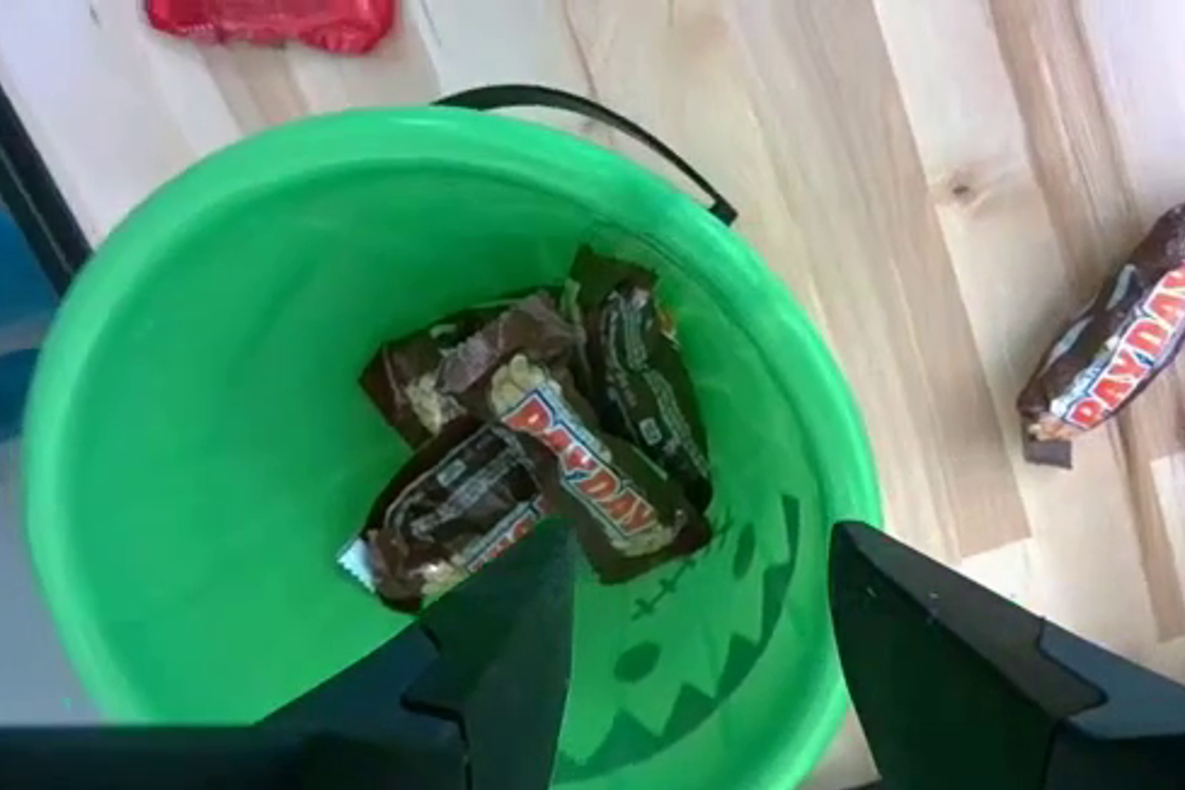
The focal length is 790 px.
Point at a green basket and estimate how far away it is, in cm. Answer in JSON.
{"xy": [190, 413], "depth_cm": 17.8}
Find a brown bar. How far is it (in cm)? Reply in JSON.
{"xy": [1128, 316], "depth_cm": 23.1}
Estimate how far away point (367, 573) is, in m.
0.229
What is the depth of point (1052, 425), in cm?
24.5
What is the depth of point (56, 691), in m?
1.348
